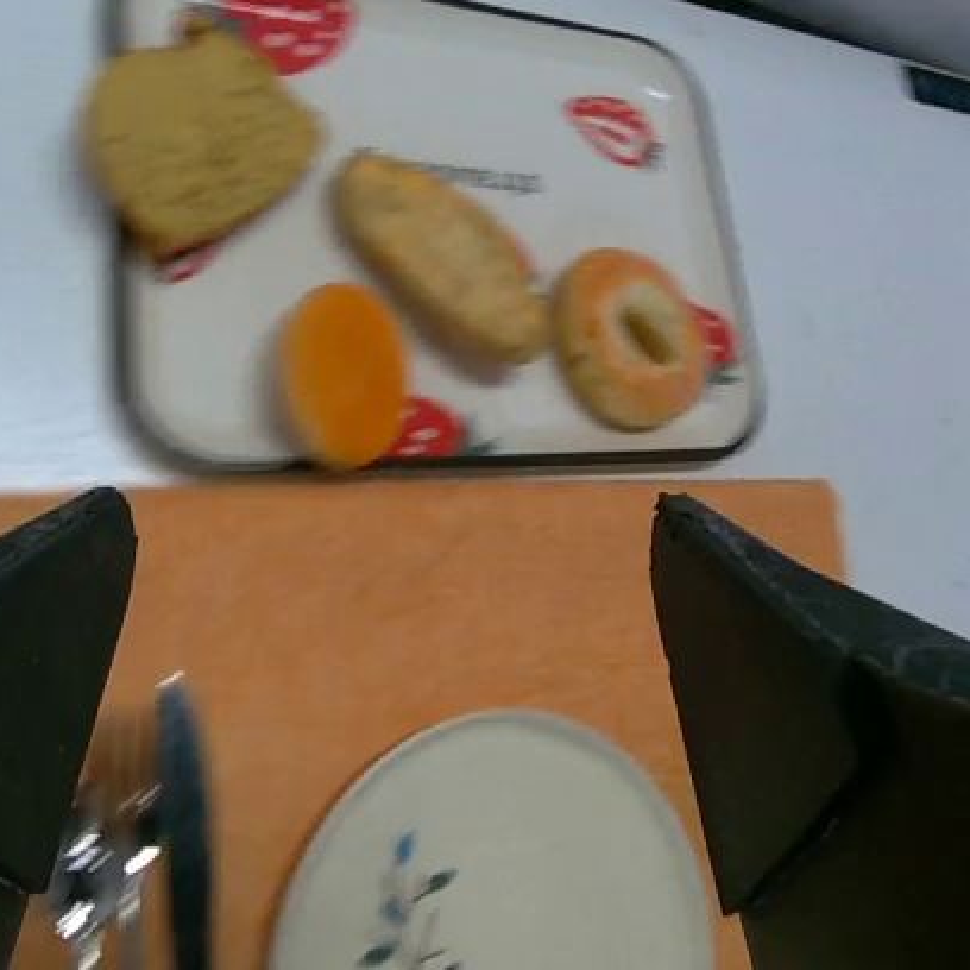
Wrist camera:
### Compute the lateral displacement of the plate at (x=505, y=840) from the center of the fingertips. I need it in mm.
right by 41

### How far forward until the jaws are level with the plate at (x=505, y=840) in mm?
29

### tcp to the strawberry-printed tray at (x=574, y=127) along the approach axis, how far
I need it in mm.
390

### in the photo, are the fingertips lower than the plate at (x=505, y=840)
no

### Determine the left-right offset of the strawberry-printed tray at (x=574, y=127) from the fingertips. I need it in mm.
right by 91

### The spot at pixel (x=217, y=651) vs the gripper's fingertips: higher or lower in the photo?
lower

